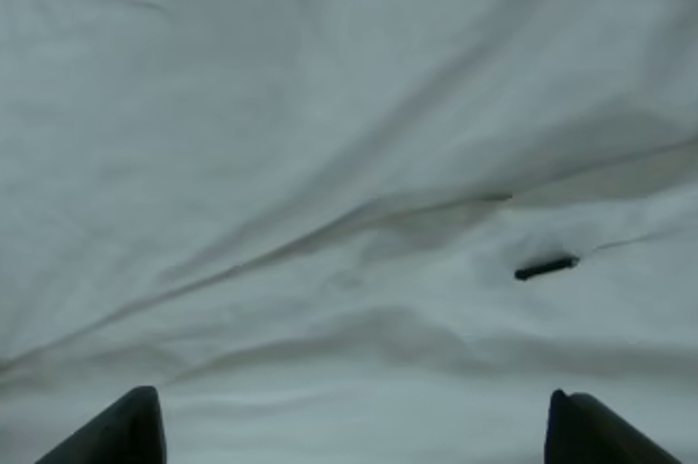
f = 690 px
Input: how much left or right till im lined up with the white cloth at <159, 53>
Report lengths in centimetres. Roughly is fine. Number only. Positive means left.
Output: 7
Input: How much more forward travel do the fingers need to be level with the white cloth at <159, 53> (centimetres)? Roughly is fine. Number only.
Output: 16
